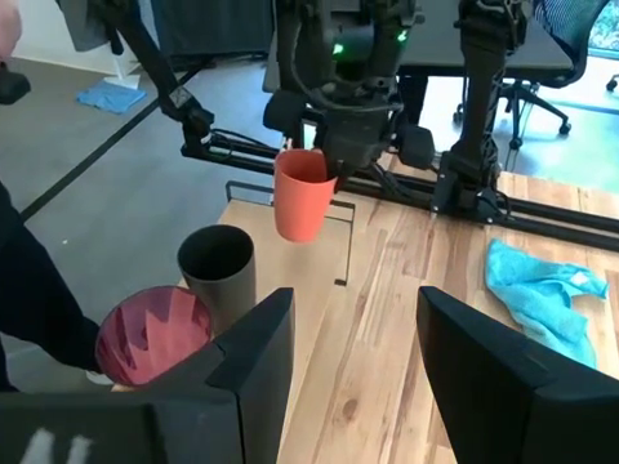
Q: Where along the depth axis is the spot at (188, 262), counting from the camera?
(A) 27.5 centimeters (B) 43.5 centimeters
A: B
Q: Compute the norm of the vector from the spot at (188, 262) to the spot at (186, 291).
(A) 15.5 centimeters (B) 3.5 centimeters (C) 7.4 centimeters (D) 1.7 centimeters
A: C
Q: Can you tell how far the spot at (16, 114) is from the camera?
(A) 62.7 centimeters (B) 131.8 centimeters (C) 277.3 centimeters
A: C
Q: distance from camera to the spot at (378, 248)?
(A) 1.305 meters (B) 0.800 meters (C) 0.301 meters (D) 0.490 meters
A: B
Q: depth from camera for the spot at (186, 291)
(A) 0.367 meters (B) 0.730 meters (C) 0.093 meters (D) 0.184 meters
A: A
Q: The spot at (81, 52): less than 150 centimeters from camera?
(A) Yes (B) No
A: B
